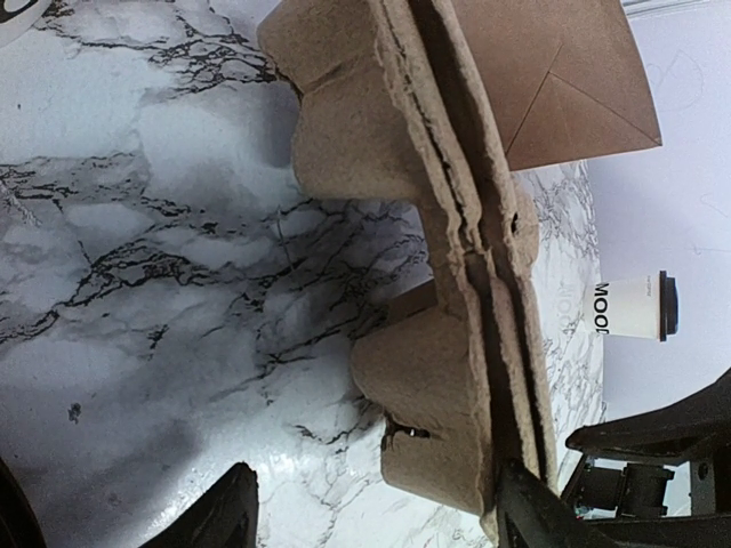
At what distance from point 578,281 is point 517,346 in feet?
1.333

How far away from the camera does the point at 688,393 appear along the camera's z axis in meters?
0.504

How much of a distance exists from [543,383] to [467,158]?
0.177 ft

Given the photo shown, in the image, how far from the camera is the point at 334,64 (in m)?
0.093

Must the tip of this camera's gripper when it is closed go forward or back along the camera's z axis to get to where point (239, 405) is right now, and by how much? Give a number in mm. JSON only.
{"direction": "forward", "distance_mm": 20}

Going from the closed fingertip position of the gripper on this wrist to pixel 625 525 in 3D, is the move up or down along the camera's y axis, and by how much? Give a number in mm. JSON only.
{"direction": "down", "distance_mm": 21}

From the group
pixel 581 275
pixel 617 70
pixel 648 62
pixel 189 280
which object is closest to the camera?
pixel 189 280

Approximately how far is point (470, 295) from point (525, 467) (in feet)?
0.151

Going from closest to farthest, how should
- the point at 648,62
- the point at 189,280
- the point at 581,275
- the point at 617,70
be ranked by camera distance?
the point at 189,280 < the point at 617,70 < the point at 581,275 < the point at 648,62

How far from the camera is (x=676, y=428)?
92 millimetres

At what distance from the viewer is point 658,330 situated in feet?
1.205

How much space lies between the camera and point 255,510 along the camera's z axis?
8.9cm

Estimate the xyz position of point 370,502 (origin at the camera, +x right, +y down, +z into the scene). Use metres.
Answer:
(-0.001, 0.098, 0.152)

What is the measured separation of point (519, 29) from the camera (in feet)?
0.642

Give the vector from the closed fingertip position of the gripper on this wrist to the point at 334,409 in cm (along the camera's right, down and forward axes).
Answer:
(-1.6, -0.4, 4.8)

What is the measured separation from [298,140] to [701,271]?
67.7cm

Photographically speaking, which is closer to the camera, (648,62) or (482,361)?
(482,361)

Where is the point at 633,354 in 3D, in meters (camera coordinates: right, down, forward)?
(0.463, 0.130, 0.570)

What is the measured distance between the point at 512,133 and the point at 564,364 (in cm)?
25.6

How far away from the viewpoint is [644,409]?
561 millimetres

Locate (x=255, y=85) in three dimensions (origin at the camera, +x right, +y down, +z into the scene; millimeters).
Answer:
(-42, -70, 121)

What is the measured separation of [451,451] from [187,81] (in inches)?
5.37

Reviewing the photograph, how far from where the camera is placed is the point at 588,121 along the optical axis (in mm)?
198

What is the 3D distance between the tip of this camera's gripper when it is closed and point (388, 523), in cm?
9.3

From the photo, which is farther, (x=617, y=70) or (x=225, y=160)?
(x=617, y=70)

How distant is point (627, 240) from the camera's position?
55.8 centimetres

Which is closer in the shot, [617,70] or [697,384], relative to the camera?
[617,70]
